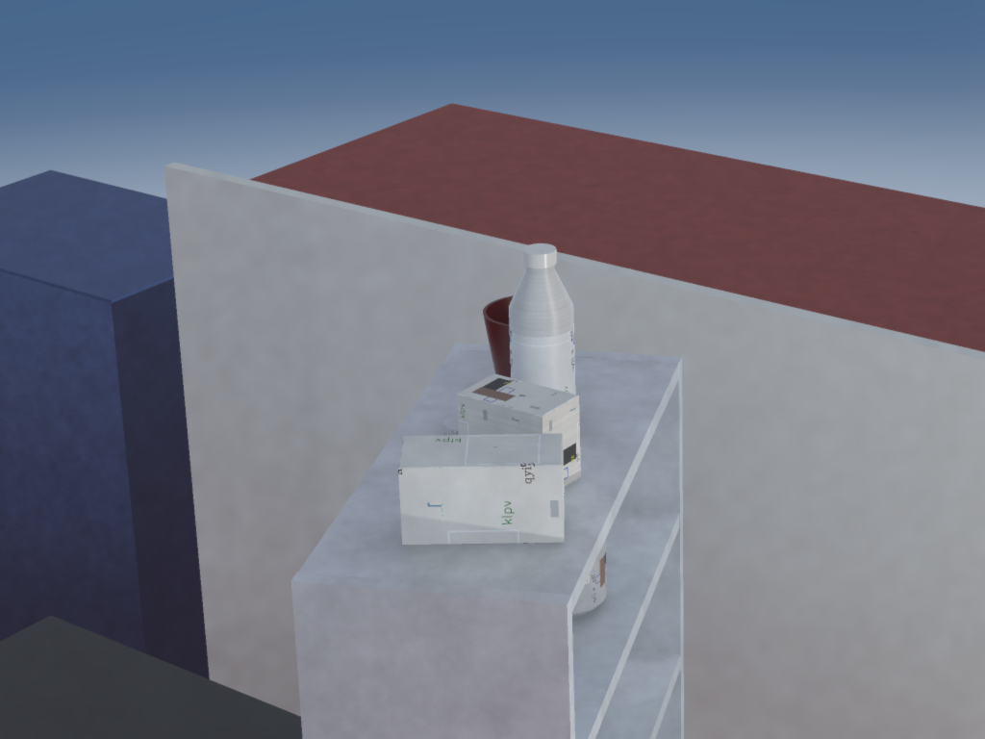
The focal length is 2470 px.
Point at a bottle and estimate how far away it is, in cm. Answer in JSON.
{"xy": [542, 324], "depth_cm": 221.2}
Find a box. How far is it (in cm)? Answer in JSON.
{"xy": [482, 489], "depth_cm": 205.9}
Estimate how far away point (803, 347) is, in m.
2.822
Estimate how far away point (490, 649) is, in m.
2.006
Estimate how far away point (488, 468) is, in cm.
205.2
